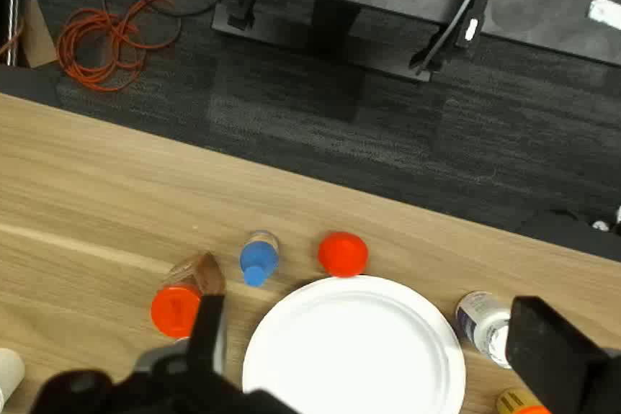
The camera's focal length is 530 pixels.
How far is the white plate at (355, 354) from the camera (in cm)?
52.0
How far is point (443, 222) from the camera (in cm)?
50.9
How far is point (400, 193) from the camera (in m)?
1.63
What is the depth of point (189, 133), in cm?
164.6
